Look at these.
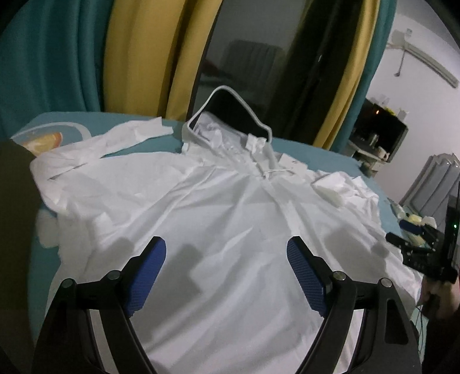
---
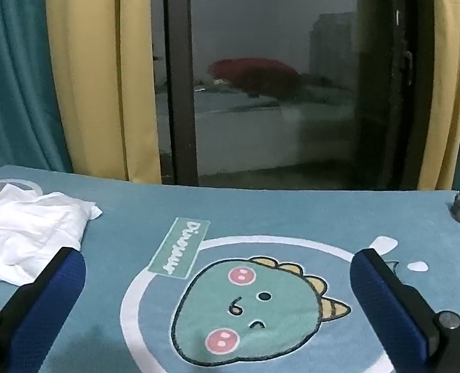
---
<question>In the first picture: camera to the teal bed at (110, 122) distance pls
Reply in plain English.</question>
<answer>The estimated depth of the teal bed at (110, 122) from the camera is 32.8 centimetres.</answer>
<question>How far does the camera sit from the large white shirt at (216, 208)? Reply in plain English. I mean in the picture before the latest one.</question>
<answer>From the look of it, the large white shirt at (216, 208) is 22.6 centimetres from the camera.</answer>
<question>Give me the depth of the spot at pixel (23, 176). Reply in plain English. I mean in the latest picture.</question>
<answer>Relative to the camera, the spot at pixel (23, 176) sits at a depth of 67.1 centimetres.</answer>
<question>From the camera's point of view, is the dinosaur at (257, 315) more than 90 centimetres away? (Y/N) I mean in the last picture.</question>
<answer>N</answer>
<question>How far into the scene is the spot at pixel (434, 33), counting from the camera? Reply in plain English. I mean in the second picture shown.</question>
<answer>The depth of the spot at pixel (434, 33) is 76.1 centimetres.</answer>
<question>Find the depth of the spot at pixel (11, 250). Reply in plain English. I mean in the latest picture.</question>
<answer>The scene depth at the spot at pixel (11, 250) is 37.8 centimetres.</answer>
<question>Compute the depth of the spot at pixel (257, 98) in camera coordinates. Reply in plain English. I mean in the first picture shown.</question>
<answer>The spot at pixel (257, 98) appears at a camera distance of 121.5 centimetres.</answer>
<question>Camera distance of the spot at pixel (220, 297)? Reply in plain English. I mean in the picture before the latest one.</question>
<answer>The z-distance from the camera to the spot at pixel (220, 297) is 14.3 centimetres.</answer>
